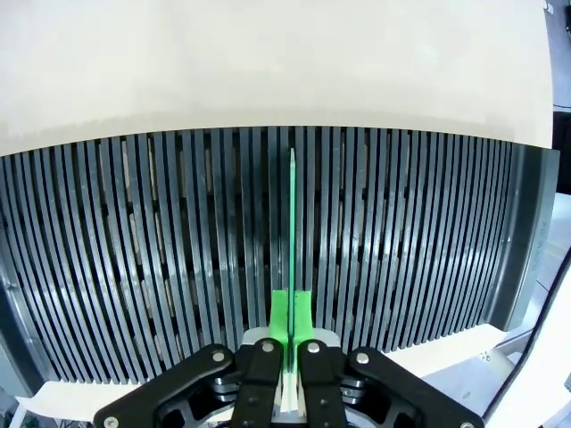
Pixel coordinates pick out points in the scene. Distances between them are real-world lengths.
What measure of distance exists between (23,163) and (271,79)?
0.553 feet

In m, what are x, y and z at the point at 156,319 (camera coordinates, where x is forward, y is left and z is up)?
(0.194, 0.086, -0.065)

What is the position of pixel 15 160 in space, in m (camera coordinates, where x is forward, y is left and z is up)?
(0.143, 0.167, 0.038)

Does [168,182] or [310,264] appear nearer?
[168,182]

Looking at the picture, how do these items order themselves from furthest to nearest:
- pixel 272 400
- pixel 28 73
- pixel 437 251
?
1. pixel 437 251
2. pixel 28 73
3. pixel 272 400

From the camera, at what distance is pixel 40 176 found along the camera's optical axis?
15.1 cm

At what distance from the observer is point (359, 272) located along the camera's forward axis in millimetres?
220

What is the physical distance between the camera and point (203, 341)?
208mm

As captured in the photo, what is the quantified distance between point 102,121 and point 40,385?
21.2cm

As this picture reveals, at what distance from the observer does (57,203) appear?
16.1 centimetres

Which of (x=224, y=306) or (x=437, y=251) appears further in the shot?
(x=437, y=251)

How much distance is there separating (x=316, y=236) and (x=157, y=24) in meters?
0.172

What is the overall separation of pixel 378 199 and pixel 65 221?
0.659 feet

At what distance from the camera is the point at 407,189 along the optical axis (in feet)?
0.684

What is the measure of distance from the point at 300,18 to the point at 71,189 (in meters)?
0.179

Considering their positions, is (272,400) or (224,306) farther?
(224,306)

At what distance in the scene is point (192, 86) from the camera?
0.179m

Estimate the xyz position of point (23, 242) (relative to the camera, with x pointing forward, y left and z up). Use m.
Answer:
(0.158, 0.172, -0.014)

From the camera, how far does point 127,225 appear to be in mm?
172

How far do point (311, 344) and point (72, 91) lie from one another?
0.200m

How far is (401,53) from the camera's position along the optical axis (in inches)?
7.88

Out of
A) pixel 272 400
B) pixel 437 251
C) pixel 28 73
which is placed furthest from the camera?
pixel 437 251

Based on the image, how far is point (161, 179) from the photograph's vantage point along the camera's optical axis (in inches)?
6.68
